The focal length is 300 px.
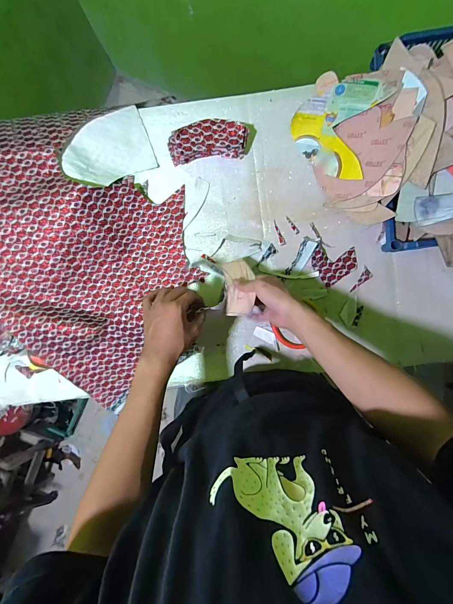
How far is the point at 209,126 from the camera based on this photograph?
0.593m

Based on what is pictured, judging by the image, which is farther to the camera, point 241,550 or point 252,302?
point 252,302

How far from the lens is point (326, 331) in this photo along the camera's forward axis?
0.457 metres

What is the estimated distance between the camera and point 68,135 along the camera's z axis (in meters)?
0.598

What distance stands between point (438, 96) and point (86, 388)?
0.845 meters

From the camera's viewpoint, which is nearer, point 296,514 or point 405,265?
point 296,514

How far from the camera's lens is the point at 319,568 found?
19.0 centimetres

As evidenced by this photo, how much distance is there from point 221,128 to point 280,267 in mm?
300

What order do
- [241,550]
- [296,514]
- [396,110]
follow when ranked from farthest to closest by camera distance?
[396,110]
[296,514]
[241,550]

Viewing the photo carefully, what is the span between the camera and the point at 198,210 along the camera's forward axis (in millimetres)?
643

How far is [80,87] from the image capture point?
1179mm

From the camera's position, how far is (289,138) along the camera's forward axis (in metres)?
0.625

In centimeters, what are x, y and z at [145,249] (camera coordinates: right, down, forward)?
(-17.4, -11.2, 64.8)

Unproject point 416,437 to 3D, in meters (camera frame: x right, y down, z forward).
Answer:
(0.215, 0.153, 0.341)

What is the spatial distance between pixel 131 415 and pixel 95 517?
116 mm

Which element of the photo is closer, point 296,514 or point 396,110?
point 296,514

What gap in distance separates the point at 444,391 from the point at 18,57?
6.777 ft

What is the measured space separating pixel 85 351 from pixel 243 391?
35.4 cm

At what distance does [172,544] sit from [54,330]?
18.90 inches

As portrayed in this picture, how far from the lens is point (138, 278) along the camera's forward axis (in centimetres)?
65.3

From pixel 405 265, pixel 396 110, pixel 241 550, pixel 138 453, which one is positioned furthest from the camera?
pixel 405 265

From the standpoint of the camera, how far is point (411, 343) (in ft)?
2.111

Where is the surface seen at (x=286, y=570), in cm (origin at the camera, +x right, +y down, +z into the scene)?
(3.9, 17.4, 19.6)
